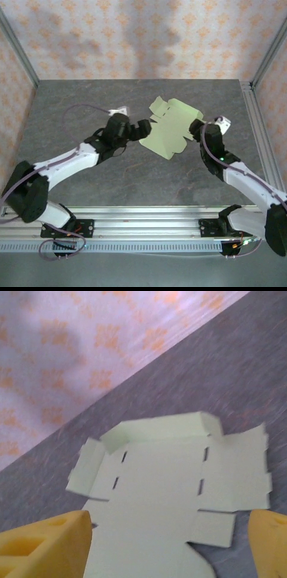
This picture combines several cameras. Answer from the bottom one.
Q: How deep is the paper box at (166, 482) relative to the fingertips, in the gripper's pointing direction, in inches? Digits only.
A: 7.4
